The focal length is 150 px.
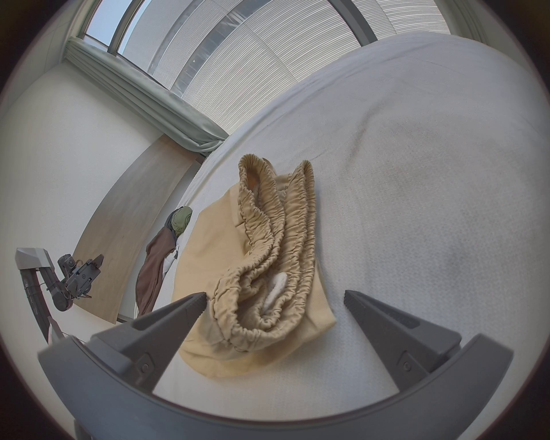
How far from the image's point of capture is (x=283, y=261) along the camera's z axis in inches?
3.86

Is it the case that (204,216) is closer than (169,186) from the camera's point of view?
Yes

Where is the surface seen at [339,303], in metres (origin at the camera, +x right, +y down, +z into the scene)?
(0.040, 0.050, 0.078)

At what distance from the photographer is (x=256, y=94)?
931 millimetres

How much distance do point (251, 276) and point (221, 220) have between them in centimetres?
14.2

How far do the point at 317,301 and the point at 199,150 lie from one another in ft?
4.70

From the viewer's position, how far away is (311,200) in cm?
12.5

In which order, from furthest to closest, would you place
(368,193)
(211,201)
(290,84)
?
1. (290,84)
2. (211,201)
3. (368,193)

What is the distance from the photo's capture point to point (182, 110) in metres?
0.90

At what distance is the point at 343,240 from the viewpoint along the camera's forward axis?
98 millimetres

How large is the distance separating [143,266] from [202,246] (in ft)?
1.71

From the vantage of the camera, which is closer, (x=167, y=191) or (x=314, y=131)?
(x=314, y=131)

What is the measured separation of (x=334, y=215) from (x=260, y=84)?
4.168 ft

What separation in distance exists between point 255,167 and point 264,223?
5.6cm

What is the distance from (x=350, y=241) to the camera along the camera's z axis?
0.09 m

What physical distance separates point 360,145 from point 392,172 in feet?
0.17

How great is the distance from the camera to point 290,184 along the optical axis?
0.13m

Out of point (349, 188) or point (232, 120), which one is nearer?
point (349, 188)

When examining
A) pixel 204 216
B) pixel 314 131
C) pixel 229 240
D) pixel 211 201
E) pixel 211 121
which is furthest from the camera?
pixel 211 121

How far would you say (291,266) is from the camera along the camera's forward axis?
9.4 cm

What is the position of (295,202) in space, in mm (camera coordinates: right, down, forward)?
(18, -15, 123)

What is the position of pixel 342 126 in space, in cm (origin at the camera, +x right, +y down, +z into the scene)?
(8.9, -12.3, 16.3)

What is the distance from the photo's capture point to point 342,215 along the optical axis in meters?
0.11
